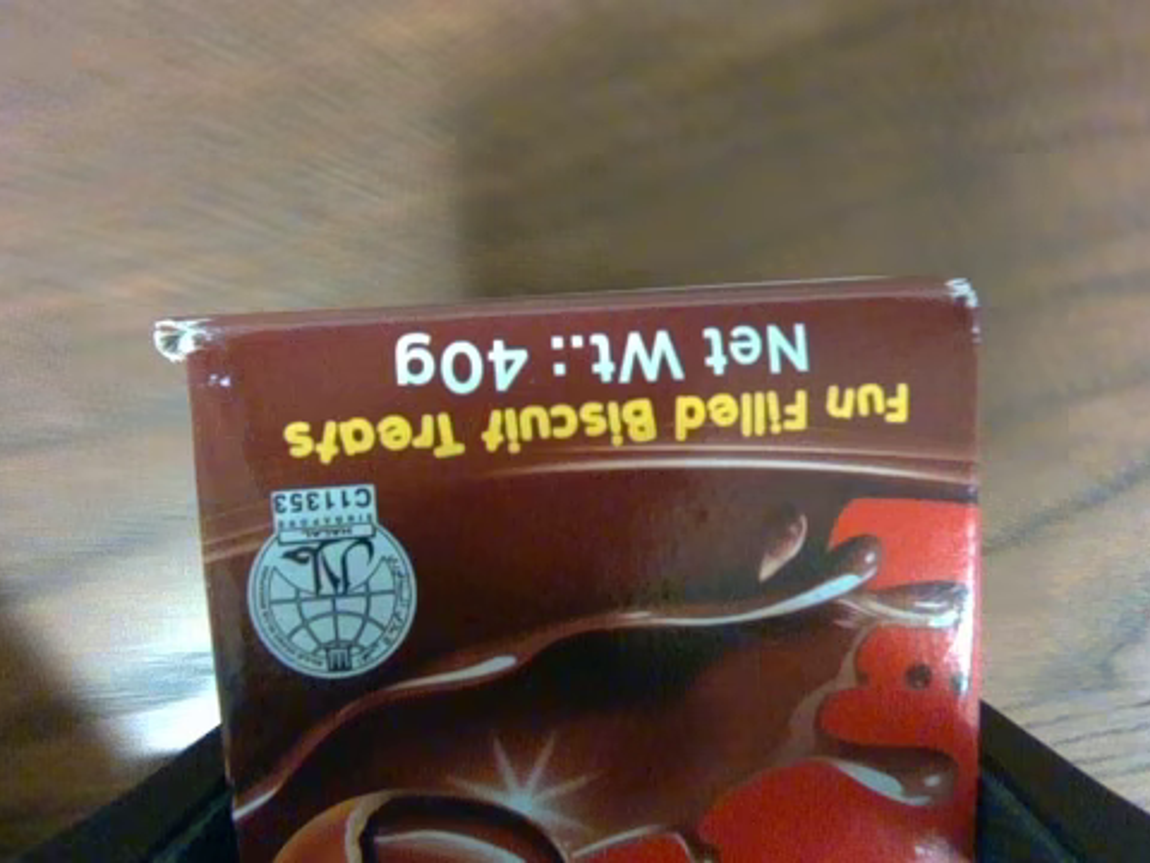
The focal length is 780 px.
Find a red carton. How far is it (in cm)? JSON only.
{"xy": [590, 523], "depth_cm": 6.0}
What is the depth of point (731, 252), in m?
0.12
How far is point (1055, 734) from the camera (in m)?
0.13
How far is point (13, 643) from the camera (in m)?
0.13
